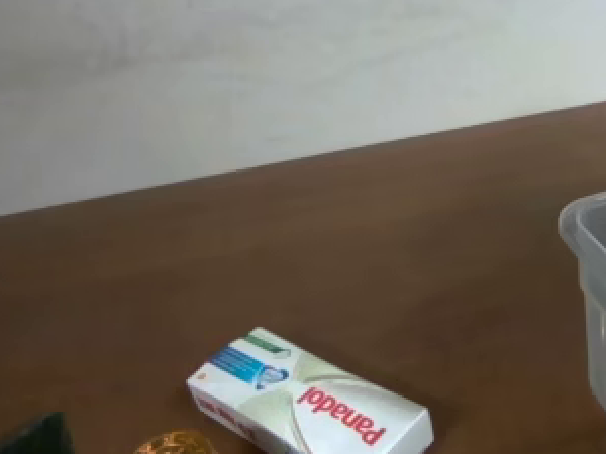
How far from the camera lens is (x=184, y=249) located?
52.5 centimetres

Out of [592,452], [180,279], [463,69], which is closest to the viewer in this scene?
[592,452]

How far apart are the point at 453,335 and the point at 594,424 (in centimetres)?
9.7

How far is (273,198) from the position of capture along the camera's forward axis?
0.57m

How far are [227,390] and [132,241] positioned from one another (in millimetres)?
252

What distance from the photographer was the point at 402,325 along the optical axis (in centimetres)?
38.7

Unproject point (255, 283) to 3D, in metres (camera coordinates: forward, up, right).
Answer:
(0.461, -0.039, -0.031)

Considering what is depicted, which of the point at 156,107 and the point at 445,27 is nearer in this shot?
the point at 445,27

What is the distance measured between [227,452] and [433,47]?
1.302 ft

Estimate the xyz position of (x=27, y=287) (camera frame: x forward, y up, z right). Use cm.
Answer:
(52.5, -4.5, -20.3)

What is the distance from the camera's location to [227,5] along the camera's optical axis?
0.56 metres

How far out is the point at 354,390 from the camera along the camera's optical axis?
12.13 inches

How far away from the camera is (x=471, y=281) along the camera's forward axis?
1.338 ft

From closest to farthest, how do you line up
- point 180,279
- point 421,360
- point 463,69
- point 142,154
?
point 421,360
point 180,279
point 463,69
point 142,154

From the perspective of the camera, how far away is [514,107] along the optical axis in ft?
1.98

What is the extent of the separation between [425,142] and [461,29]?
107 millimetres

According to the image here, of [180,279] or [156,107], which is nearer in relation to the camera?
[180,279]

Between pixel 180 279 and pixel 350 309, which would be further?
pixel 180 279

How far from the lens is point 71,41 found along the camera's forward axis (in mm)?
580

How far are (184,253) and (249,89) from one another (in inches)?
6.61

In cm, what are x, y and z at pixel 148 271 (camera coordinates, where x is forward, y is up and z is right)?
(50.6, -3.2, -11.1)

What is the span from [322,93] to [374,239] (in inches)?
7.14

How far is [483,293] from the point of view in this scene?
0.40 m
